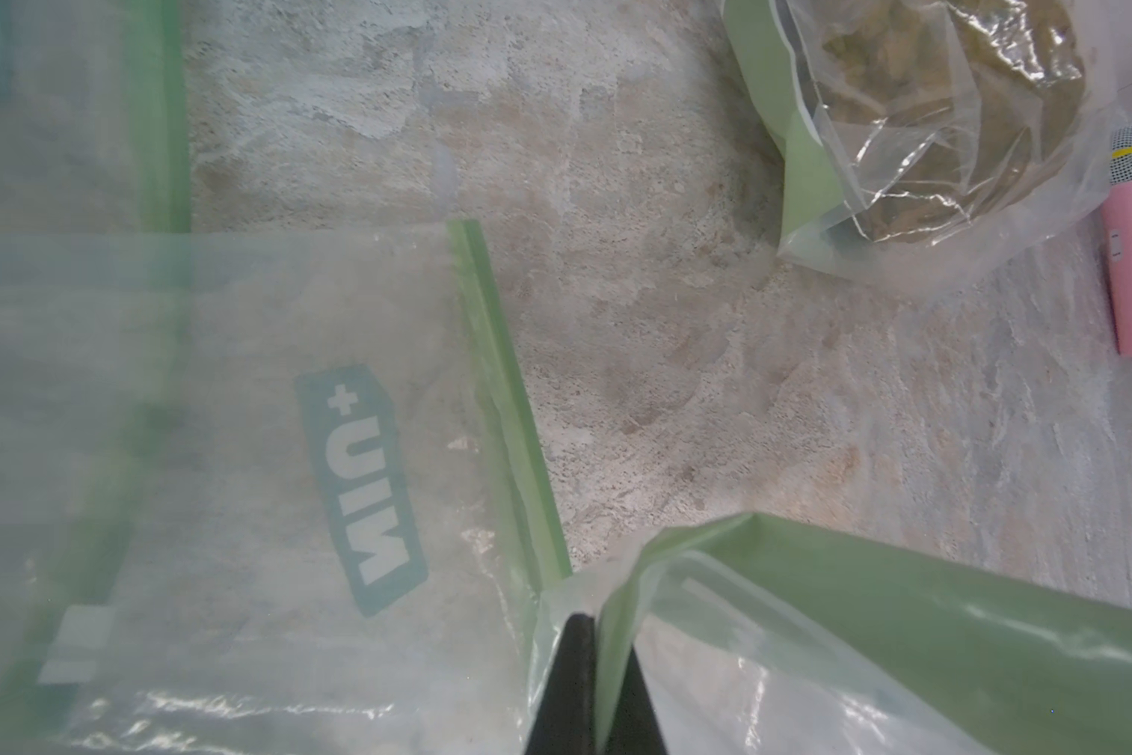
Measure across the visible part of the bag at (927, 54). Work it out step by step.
Physical size ≈ 13.7 cm
Opposite edges: (755, 103), (1090, 9)
Apparent size = √((1090 − 755)² + (103 − 9)²) = 348 px
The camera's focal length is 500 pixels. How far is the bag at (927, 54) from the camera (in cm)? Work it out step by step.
Distance from the camera = focal length × physical size ÷ apparent size = 500 × 13.7 ÷ 348 = 19.7 cm
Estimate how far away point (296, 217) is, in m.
0.166
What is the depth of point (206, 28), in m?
0.164
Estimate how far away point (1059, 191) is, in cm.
23.2
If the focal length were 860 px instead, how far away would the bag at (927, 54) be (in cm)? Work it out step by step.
Distance from the camera = focal length × physical size ÷ apparent size = 860 × 13.7 ÷ 348 = 33.9 cm
